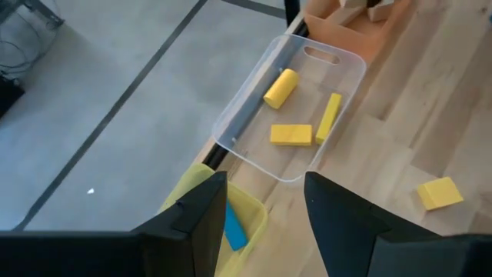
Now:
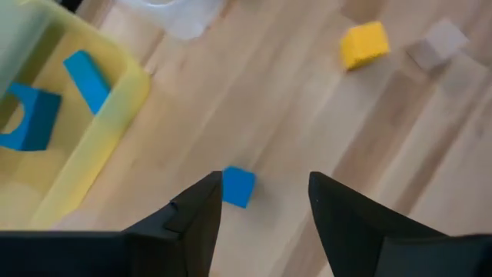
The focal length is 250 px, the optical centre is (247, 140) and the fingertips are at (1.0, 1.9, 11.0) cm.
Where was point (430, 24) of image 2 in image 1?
out of view
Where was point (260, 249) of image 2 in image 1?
out of view
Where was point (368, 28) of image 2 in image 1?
[439, 182]
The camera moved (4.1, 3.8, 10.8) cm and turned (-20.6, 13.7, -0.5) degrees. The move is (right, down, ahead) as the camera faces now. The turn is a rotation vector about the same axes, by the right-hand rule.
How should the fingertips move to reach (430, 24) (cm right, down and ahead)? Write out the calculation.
Same point in image 1: out of view, so can't triangulate
Depth ≈ 25.1 cm
Right of the camera ≈ 18.6 cm
Down from the camera ≈ -11.9 cm
Offset = (right, down, depth) - fingertips = (18.6, -11.9, 25.1) - (1.0, 1.9, 11.0) = (17.6, -13.8, 14.1) cm
If I closed now, would that point be between the fingertips? no
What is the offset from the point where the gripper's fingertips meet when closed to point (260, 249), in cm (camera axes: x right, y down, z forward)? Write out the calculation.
Same point in image 1: out of view, so can't triangulate
Depth ≈ 25.0 cm
Right of the camera = (x - centre x) · depth / focal length = (260 - 247) · 25.0 / 250 = 1.3 cm
Down from the camera = (y - centre y) · depth / focal length = (249 - 140) · 25.0 / 250 = 10.9 cm
Offset = (right, down, depth) - fingertips = (1.3, 10.9, 25.0) - (1.0, 1.9, 11.0) = (0.3, 9.0, 14.0) cm
If I closed now, would that point be between the fingertips? no
